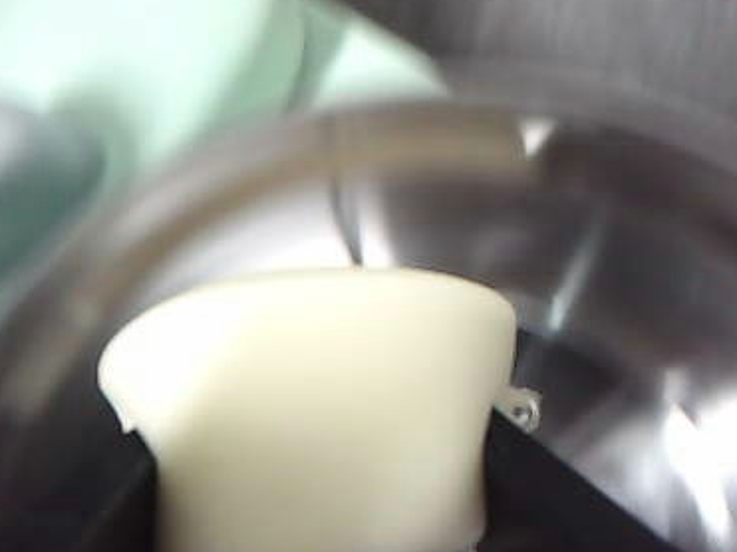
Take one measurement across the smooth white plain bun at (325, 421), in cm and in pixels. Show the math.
Physical size ≈ 4.5 cm
Opposite edges: (154, 454), (510, 387)
Apparent size = √((510 − 154)² + (454 − 387)²) = 362 px
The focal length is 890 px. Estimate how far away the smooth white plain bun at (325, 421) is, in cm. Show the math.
Distance = focal length × physical size ÷ apparent size = 890 × 4.5 ÷ 362 = 11.1 cm
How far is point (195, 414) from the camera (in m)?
0.102
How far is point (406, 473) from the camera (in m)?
0.102
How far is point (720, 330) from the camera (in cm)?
12.8
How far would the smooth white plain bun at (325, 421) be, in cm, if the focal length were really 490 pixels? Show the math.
Distance = focal length × physical size ÷ apparent size = 490 × 4.5 ÷ 362 = 6.1 cm
